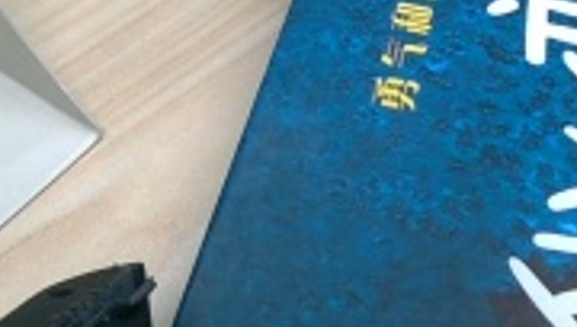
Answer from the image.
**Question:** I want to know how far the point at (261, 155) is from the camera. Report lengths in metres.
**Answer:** 0.101 metres

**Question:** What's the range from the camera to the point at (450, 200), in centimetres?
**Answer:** 9.4 centimetres

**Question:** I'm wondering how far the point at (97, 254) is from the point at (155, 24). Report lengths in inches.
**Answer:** 2.6 inches

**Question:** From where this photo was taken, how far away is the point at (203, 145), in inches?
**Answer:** 6.5 inches

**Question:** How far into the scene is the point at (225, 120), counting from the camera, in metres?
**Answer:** 0.169 metres

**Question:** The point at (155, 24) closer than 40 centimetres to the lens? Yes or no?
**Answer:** yes

